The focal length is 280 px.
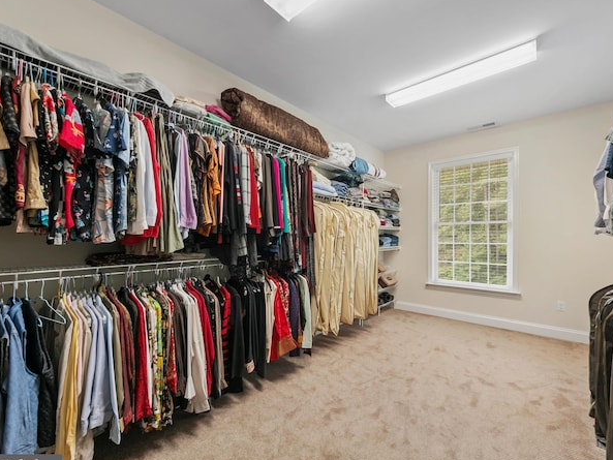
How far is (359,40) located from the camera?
6.84ft

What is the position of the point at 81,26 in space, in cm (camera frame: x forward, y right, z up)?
(175, -137, 124)

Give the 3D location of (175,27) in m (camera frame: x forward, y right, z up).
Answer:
(2.01, -0.93, 1.43)

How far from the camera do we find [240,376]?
6.19 feet

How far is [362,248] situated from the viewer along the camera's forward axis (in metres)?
3.18

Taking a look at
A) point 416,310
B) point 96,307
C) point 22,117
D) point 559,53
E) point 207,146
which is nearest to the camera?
point 22,117

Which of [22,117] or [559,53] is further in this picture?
[559,53]

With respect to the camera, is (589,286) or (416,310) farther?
(416,310)

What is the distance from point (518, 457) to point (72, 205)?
2.58 metres

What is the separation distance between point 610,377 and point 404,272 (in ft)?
11.6

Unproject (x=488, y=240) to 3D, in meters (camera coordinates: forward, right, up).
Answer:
(3.74, 2.48, -0.14)

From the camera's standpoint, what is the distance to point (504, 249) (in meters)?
3.61

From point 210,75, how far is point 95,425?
2.46 meters

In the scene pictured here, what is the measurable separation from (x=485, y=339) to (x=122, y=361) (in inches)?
137

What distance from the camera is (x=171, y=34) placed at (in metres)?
2.09

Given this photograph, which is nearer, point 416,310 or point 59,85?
point 59,85

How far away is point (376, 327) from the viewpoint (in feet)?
11.6

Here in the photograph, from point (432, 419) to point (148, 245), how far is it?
6.74ft

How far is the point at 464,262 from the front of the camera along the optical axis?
3.93 metres

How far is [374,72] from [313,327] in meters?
2.44

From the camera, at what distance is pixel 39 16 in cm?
161

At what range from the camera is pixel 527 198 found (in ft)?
11.2

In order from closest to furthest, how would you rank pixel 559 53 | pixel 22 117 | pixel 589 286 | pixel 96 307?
pixel 22 117 → pixel 96 307 → pixel 559 53 → pixel 589 286
